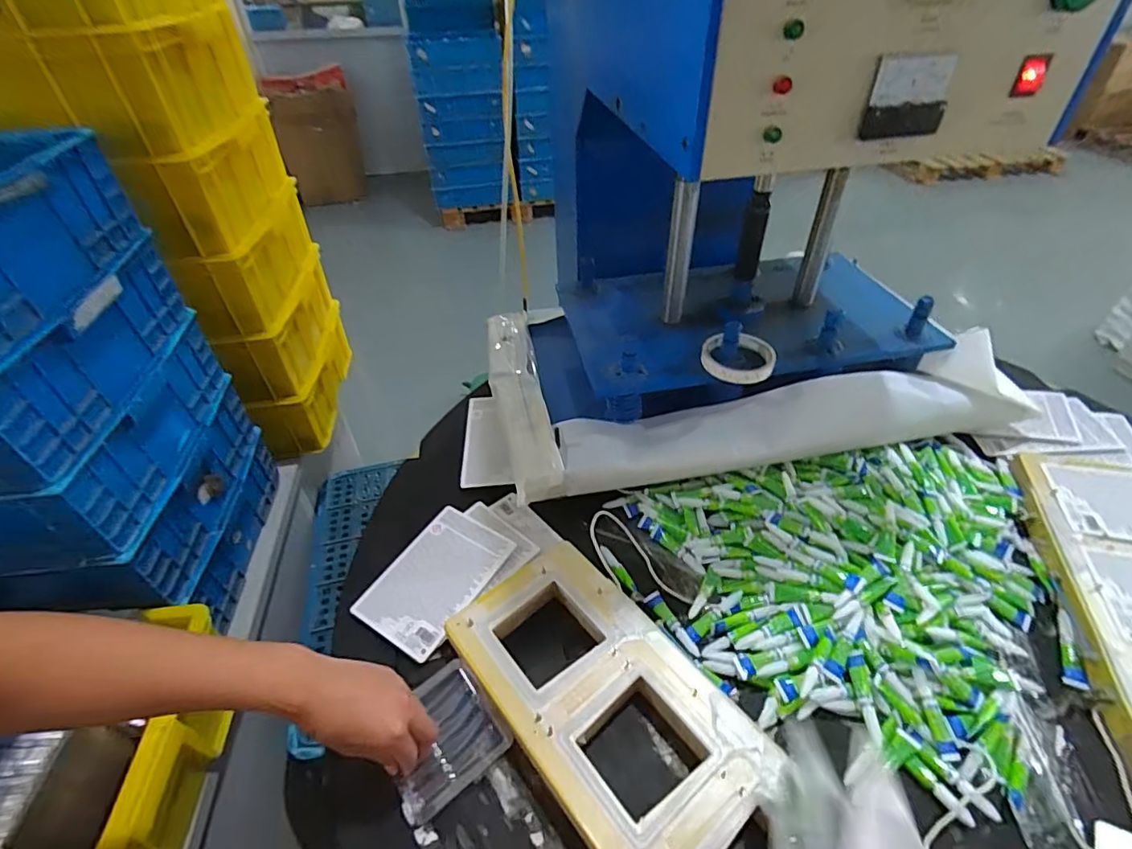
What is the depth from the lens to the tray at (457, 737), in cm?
51.2
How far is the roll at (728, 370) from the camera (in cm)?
68.8
